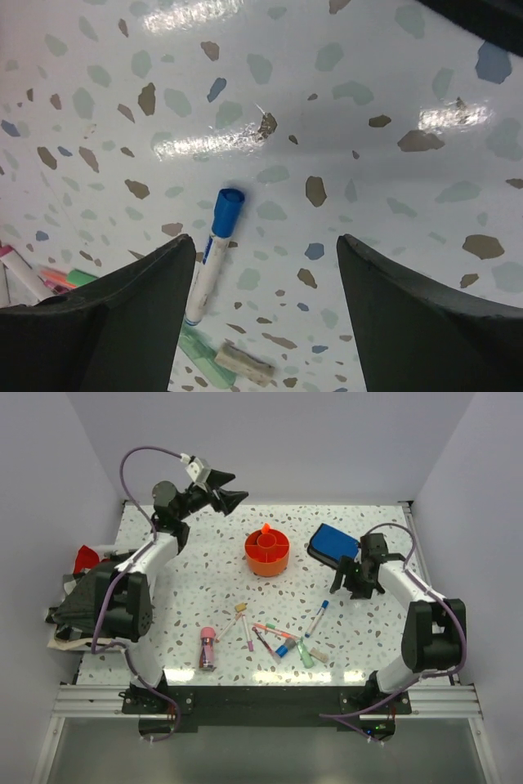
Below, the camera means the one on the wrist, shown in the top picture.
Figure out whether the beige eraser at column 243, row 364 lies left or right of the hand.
Left.
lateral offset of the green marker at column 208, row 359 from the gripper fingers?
Left 5.6 centimeters.
